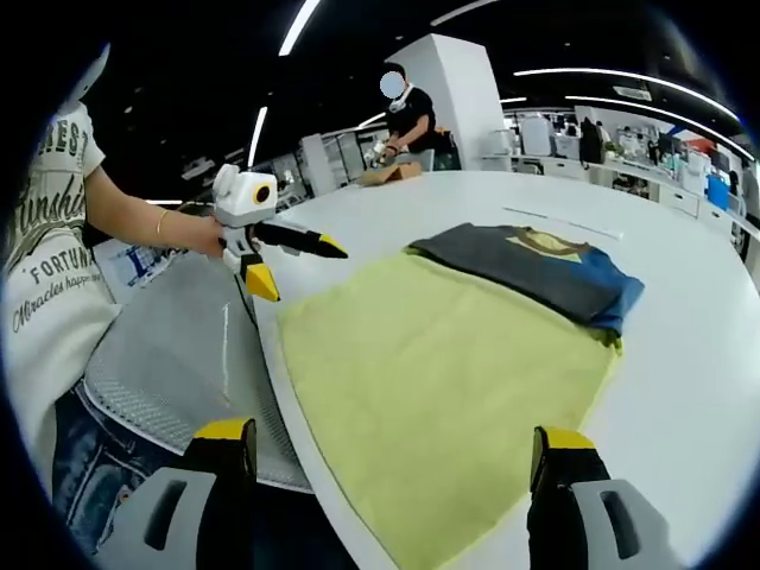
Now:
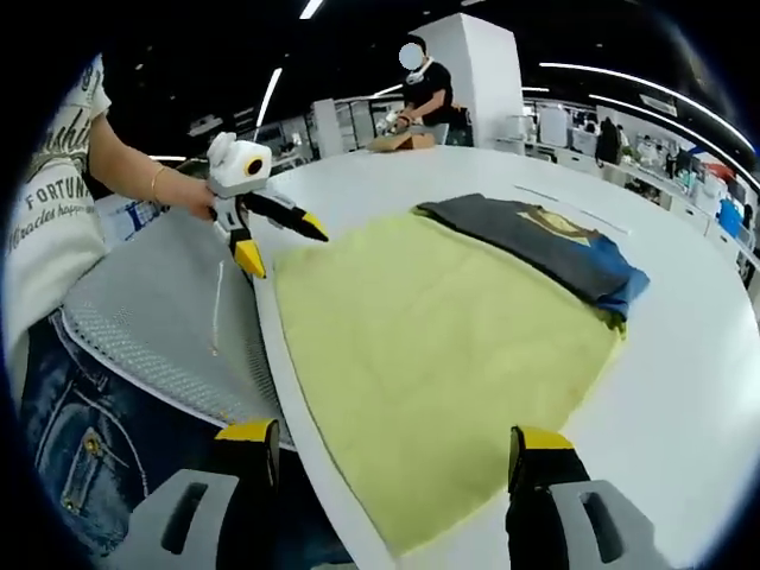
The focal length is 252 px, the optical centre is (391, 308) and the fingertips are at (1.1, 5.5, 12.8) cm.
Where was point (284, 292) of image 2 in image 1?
[289, 345]
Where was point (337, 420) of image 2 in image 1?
[349, 464]
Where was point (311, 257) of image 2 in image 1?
[310, 310]
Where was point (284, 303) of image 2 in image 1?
[290, 357]
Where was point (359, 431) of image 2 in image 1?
[369, 473]
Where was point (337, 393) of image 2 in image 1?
[347, 440]
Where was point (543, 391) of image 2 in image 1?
[541, 418]
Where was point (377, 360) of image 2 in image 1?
[379, 406]
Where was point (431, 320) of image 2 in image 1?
[428, 361]
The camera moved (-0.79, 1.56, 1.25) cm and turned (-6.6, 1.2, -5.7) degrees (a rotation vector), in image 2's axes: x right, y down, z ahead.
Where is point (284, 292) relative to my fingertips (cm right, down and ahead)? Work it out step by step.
Match in image 1: (289, 345)
Lens distortion: too large to triangulate
Estimated depth: about 27.0 cm
Right of the camera: about -12.2 cm
Down from the camera: about -1.8 cm
From the fingertips = (right, down, depth) - fingertips = (-12.2, -1.8, 27.0) - (1.1, 5.5, 12.8) = (-13.3, -7.3, 14.2) cm
Between the fingers? no
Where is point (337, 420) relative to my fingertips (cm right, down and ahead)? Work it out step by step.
Match in image 1: (349, 464)
Lens distortion: too large to triangulate
Estimated depth: about 14.9 cm
Right of the camera: about -3.4 cm
Down from the camera: about 7.3 cm
From the fingertips = (right, down, depth) - fingertips = (-3.4, 7.3, 14.9) - (1.1, 5.5, 12.8) = (-4.5, 1.8, 2.1) cm
Between the fingers? no
